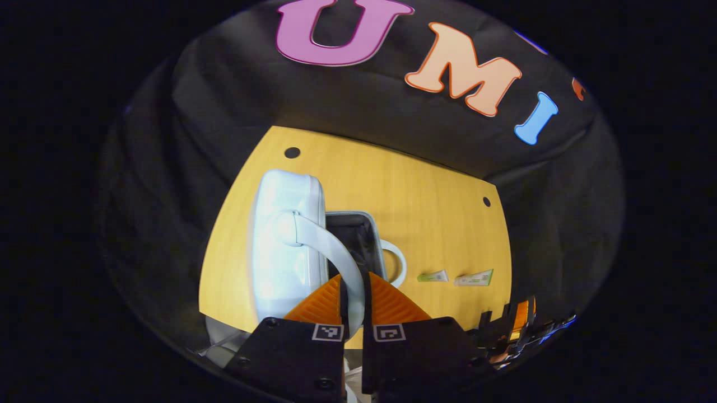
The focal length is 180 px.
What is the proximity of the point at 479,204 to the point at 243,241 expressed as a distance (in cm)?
91.8

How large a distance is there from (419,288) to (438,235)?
216mm

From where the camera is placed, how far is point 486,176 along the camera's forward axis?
2.321ft

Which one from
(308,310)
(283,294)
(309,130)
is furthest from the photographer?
(309,130)

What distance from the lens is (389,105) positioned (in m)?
0.467

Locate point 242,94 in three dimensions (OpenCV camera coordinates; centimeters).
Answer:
(-40.9, -44.3, 41.6)

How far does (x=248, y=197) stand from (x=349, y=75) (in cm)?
49.2

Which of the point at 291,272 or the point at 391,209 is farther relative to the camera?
the point at 391,209

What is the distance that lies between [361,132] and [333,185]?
0.835 feet

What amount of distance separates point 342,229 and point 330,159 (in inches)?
11.31

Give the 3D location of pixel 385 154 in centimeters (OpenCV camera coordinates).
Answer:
(10.5, -22.2, 67.4)

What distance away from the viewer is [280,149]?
1.895 ft

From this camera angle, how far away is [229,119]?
1.742ft

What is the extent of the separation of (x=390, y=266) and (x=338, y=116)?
1.877 ft

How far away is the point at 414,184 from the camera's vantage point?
641 millimetres

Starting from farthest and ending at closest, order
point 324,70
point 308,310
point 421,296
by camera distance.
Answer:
point 421,296 > point 324,70 > point 308,310

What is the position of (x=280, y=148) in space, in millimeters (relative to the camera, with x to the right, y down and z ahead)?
(-285, -234, 580)

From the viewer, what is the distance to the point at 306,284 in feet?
0.383

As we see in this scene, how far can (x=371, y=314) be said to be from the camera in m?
0.078

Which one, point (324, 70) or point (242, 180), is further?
point (242, 180)

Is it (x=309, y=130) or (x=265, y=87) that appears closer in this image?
(x=265, y=87)

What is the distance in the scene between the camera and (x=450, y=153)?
62.8 cm

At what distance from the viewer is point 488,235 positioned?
2.048ft
